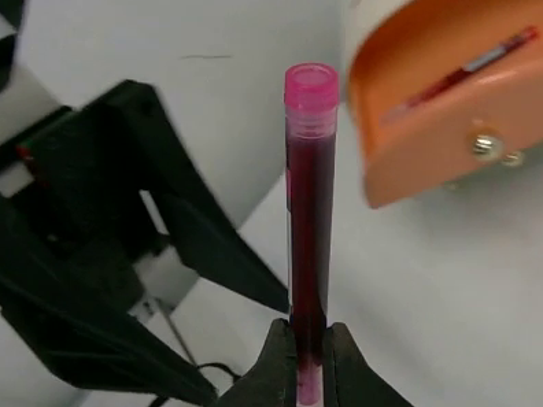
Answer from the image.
> Please estimate how far the red pen at <311, 206> lies from the surface at <384, 81>.
I'd say 40.6 centimetres.
> Estimate the true distance between the surface at <236, 355> and the surface at <316, 237>.
They're about 62.5 centimetres apart.
> Is the separation between the surface at <384, 81> and the camera under 99 centimetres?
yes
> Looking at this photo, is the surface at <236, 355> farther from the camera than the red pen at <311, 206>?
yes
> Please tell me the depth of the surface at <379, 203> as seen from the camera.
It's roughly 43.5 centimetres from the lens.
> Distance of the surface at <453, 244> relative to the surface at <45, 55>?
Around 52.5 centimetres.
> For this image, determine the depth of the surface at <453, 244>.
Maybe 57.3 centimetres.
